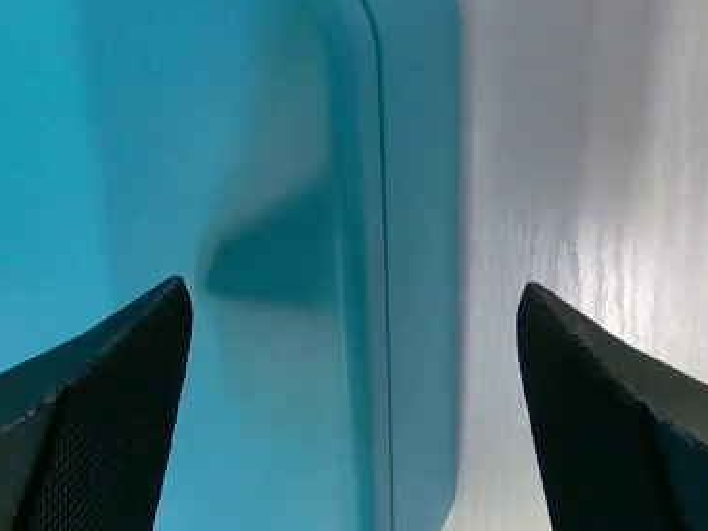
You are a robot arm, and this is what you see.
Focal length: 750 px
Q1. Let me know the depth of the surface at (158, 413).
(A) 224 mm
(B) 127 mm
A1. (B) 127 mm

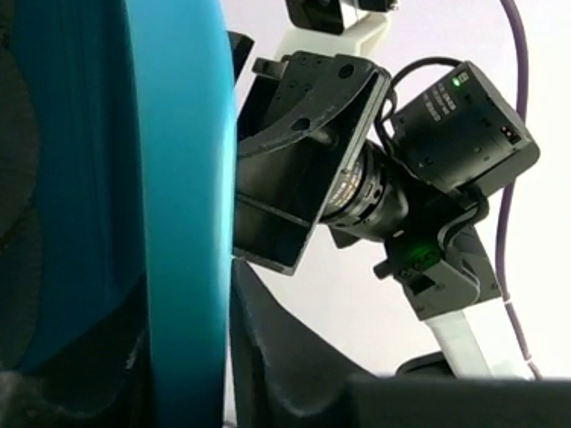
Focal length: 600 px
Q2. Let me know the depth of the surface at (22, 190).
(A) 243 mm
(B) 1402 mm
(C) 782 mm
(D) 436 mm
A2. (A) 243 mm

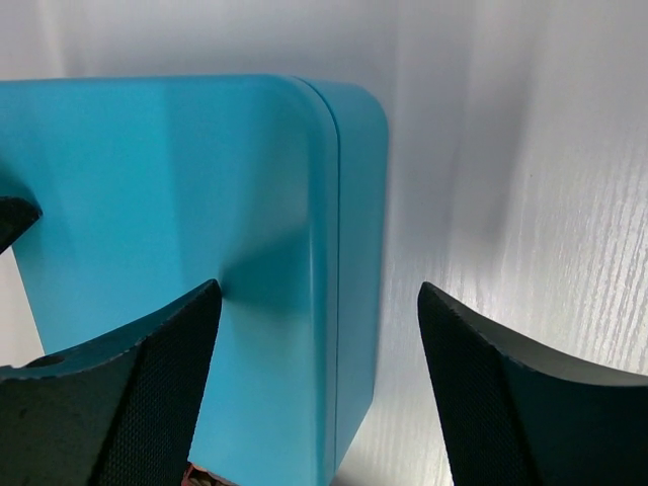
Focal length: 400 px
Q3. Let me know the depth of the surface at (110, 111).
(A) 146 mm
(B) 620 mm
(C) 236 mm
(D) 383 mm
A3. (A) 146 mm

